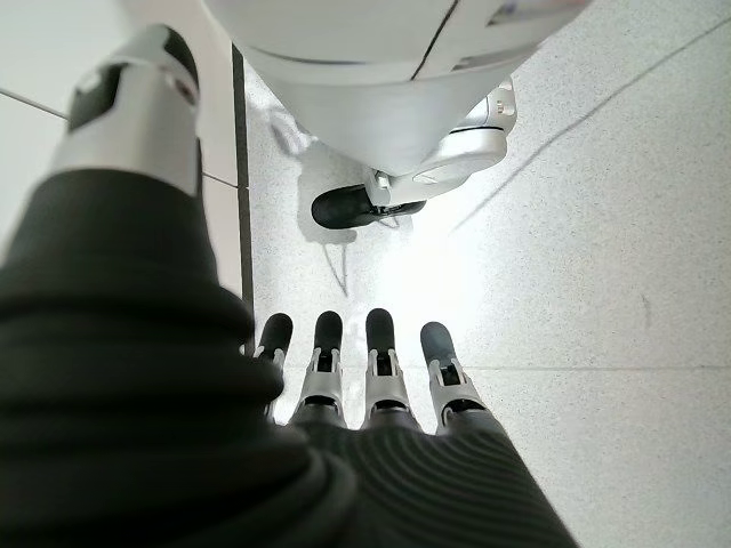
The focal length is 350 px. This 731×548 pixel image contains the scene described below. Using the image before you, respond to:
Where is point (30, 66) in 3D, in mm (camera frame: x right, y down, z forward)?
(-204, -122, 242)

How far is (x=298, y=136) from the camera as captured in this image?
0.589 m

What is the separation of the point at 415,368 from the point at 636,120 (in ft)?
1.627

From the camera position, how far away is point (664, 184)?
0.548m

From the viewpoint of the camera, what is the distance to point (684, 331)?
0.549 metres

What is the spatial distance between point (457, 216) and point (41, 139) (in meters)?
0.496

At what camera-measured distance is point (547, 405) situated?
21.91 inches

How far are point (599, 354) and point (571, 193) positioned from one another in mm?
246

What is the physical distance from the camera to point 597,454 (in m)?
0.552

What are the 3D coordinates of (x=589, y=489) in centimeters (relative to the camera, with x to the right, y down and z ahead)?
(36.8, 35.1, 55.1)

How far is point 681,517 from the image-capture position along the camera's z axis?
0.546m

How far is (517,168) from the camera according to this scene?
55.8 cm

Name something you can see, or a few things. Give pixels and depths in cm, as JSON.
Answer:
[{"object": "floor", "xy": [594, 227], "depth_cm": 55.4}]

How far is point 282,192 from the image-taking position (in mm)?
587

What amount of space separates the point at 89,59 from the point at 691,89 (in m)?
0.761
